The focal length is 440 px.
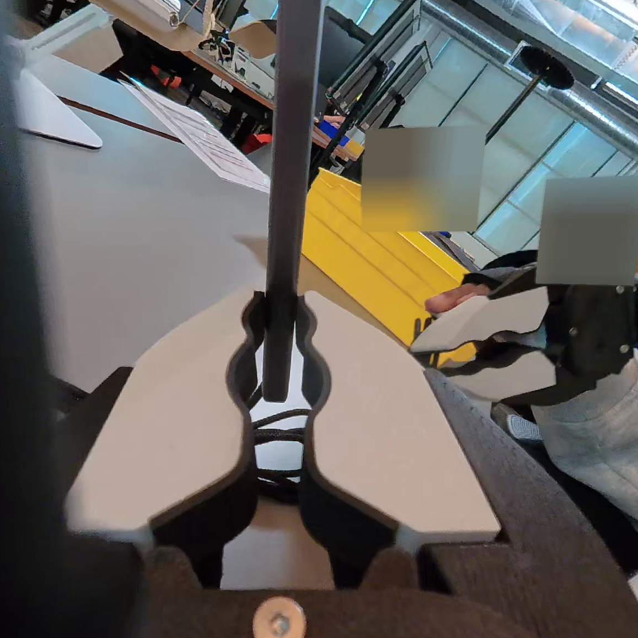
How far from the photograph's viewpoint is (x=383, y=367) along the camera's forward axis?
0.313 ft

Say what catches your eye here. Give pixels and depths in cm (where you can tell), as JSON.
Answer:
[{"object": "grey table", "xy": [130, 254], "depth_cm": 31.9}, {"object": "printed sheet", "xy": [204, 139]}, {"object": "yellow bin", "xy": [376, 282], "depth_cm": 56.7}]

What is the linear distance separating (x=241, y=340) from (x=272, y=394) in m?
0.05

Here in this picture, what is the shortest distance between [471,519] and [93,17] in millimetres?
482

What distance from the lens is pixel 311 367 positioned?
0.10m

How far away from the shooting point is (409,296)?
1.818 feet

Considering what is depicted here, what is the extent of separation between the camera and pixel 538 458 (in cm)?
48.3

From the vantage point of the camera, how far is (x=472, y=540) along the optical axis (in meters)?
0.06

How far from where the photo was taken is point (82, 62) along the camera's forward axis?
7.634 feet

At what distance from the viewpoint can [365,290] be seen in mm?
575

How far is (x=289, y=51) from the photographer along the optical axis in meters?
0.10

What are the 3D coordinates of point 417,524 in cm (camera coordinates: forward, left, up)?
(6.5, -1.4, -3.0)

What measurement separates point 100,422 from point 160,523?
0.082 ft

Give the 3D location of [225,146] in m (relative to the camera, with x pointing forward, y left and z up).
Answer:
(0.842, 0.183, 0.329)
